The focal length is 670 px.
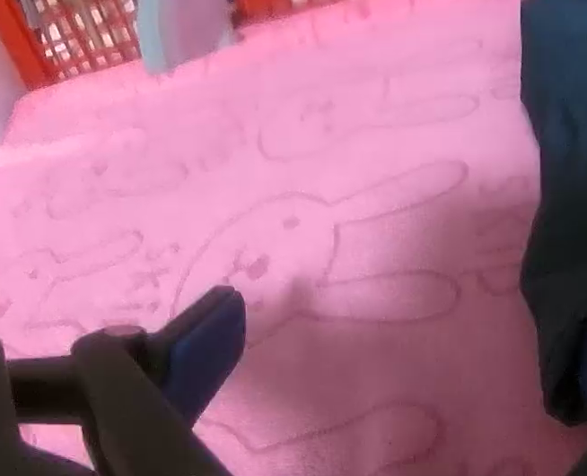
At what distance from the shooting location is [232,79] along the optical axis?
0.35m

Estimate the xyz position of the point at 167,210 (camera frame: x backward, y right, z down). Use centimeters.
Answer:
(-27.2, -5.2, -1.0)

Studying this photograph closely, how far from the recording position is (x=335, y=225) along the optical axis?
22.0 centimetres

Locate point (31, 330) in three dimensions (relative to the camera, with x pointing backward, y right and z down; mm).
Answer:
(-246, -102, 38)

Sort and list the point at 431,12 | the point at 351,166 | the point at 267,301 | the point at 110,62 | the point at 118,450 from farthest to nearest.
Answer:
the point at 110,62 → the point at 431,12 → the point at 351,166 → the point at 267,301 → the point at 118,450

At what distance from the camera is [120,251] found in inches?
10.37

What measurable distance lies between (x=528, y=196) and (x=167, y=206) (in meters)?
0.15

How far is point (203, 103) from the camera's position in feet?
1.11

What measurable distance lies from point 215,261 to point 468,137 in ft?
0.32

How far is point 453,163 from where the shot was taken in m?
0.22

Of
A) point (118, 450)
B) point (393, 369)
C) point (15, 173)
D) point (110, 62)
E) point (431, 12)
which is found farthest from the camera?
point (110, 62)

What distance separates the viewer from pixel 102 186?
314mm

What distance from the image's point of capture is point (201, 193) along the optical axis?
0.892ft

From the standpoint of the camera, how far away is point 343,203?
0.747 feet

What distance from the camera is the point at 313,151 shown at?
26.1cm

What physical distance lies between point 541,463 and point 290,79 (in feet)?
0.78

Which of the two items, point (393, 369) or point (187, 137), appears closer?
point (393, 369)

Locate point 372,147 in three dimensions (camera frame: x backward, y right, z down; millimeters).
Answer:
(-247, 29, -34)

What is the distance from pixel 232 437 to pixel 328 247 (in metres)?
0.07

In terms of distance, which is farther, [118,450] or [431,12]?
[431,12]

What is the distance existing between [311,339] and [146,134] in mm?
191

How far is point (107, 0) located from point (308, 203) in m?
0.28

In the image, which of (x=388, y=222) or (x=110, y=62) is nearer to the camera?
(x=388, y=222)
